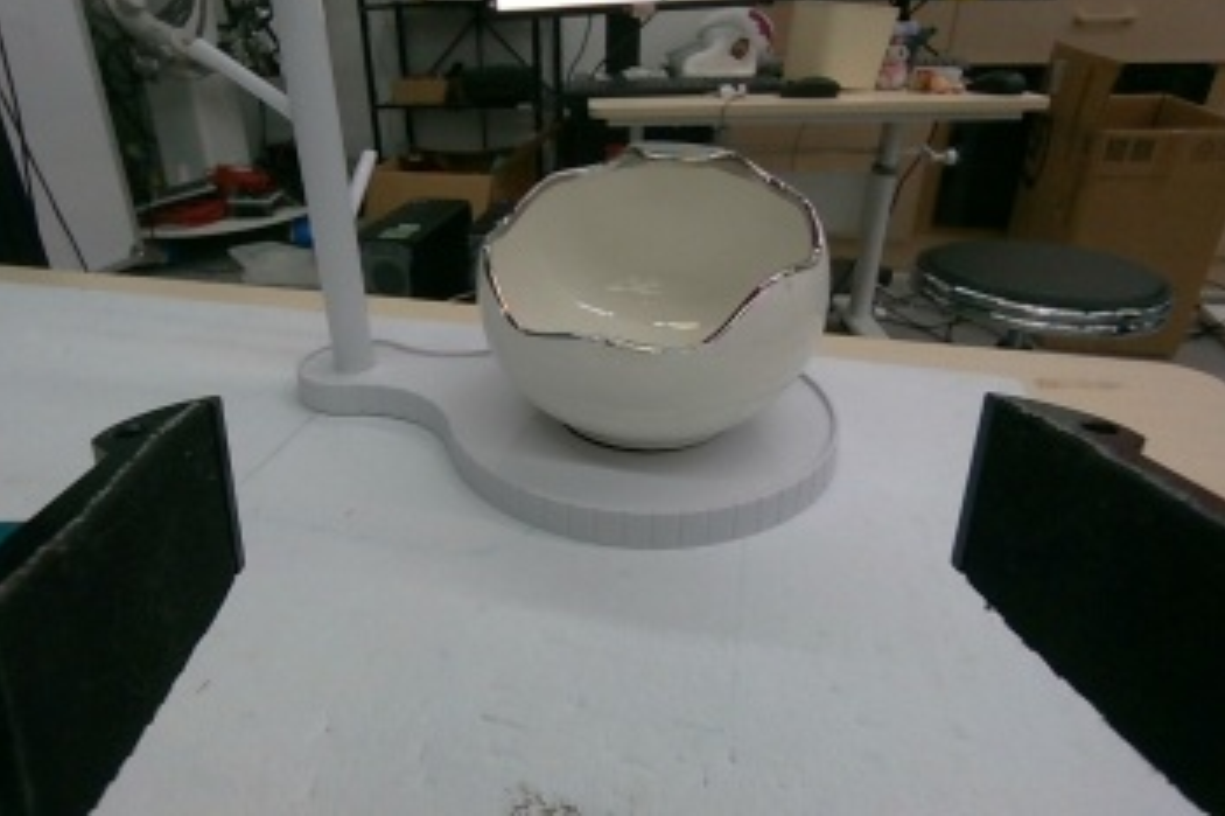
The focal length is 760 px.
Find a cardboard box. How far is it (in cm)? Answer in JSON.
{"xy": [1139, 159], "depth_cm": 160.4}
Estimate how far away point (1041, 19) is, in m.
2.01
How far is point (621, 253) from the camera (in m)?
0.34
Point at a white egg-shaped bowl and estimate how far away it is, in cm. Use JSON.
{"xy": [656, 260], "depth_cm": 34.3}
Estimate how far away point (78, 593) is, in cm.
6.0
